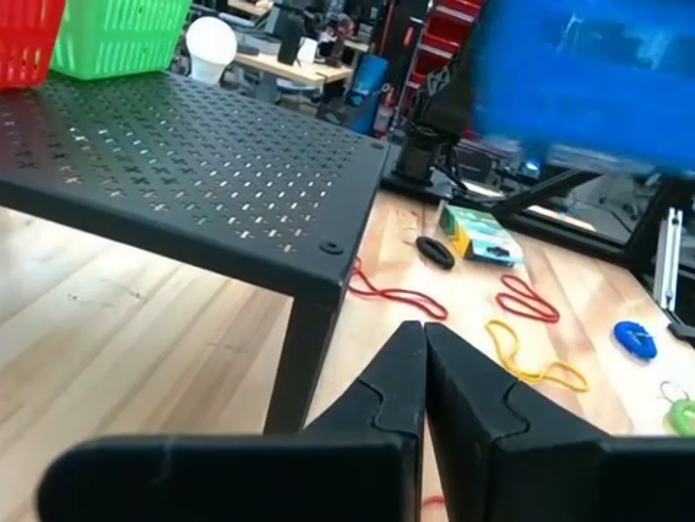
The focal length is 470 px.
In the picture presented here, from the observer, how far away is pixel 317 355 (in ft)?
0.583

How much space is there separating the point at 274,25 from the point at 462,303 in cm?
262.6

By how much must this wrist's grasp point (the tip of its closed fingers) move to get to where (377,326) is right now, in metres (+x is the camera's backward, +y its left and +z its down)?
(-0.276, -0.007, 0.034)

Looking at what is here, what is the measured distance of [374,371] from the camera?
0.077 metres

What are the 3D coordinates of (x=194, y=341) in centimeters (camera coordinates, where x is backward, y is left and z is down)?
(-31.6, 10.0, 5.3)

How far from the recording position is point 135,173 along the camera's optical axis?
19.1cm

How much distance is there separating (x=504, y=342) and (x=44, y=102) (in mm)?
367

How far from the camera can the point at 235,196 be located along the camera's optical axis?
19.8cm

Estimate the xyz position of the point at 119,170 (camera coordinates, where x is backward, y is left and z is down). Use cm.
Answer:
(-19.0, 8.9, -3.5)

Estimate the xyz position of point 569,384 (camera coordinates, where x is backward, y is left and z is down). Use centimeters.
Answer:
(-38.0, -18.7, 10.4)

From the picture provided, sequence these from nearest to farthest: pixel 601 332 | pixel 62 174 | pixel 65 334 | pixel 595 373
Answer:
pixel 62 174, pixel 65 334, pixel 595 373, pixel 601 332

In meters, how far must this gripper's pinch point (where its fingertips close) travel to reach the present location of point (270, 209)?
0.110

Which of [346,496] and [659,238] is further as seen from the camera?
[659,238]

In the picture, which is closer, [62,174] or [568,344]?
[62,174]

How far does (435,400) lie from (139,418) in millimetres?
219

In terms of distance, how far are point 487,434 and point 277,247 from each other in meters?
0.123

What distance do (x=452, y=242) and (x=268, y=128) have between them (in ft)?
1.100

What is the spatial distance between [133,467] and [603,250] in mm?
758

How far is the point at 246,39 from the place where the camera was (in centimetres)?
185.9

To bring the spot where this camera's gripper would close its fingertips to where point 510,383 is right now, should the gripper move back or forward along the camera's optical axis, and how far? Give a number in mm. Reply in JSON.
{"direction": "back", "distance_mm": 38}

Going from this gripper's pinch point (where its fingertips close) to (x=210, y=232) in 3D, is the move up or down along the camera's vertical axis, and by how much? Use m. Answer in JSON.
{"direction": "up", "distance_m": 0.030}

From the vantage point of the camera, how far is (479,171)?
147.63 inches

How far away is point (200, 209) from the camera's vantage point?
180 mm

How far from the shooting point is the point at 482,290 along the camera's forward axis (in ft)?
1.600

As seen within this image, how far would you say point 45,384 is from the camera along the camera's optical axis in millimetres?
260

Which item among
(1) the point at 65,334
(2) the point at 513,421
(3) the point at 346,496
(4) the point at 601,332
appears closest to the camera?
(3) the point at 346,496

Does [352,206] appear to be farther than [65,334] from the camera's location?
No
